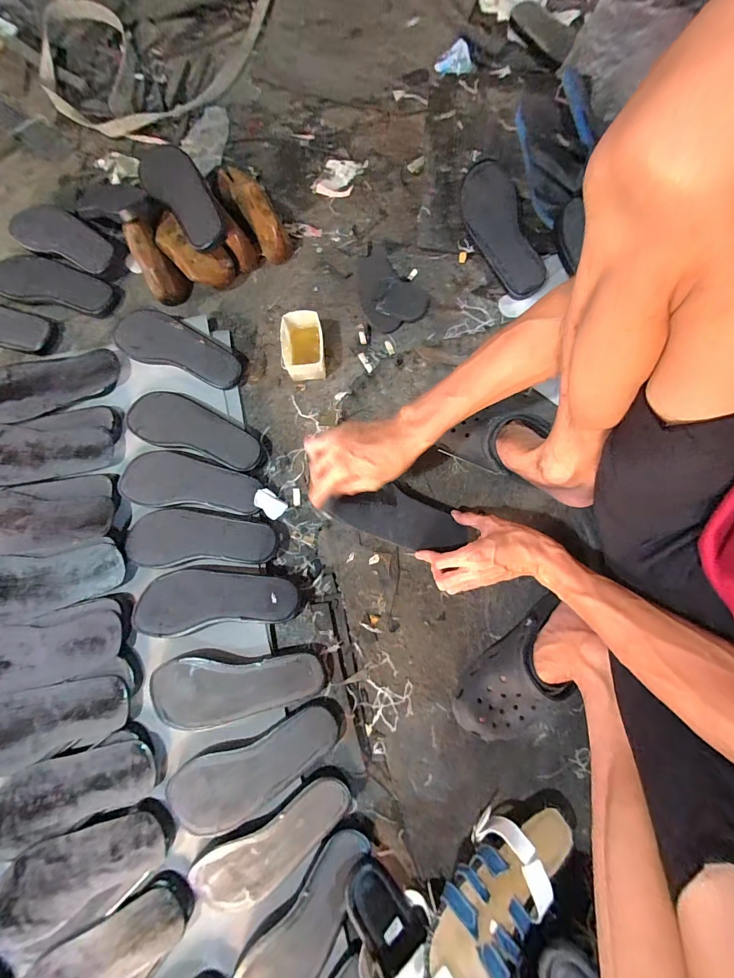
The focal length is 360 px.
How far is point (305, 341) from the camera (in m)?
0.60
